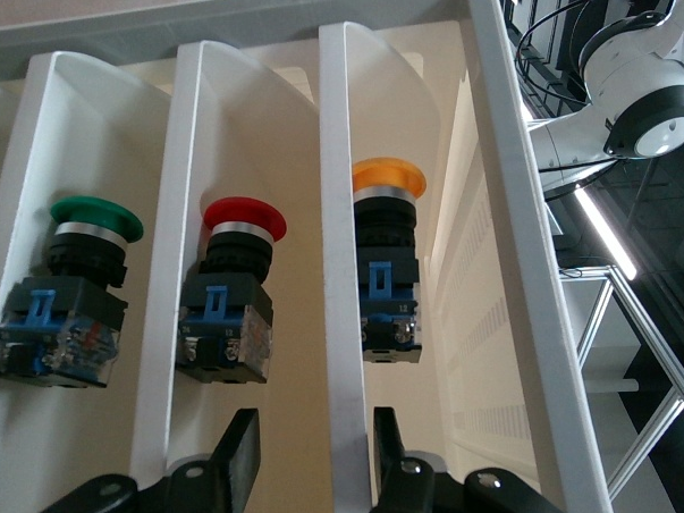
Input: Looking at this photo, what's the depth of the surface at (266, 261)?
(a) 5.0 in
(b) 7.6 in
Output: (b)
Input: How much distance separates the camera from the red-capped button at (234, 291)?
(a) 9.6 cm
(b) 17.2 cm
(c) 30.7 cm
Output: (b)
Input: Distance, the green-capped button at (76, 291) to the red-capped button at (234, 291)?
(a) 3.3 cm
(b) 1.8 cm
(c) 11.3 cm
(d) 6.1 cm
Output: (d)
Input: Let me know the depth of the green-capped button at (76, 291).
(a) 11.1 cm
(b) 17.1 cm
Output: (b)
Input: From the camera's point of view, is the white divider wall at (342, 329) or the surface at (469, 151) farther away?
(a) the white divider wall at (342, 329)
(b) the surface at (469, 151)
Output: (b)
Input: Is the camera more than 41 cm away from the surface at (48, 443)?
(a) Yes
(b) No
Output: (b)
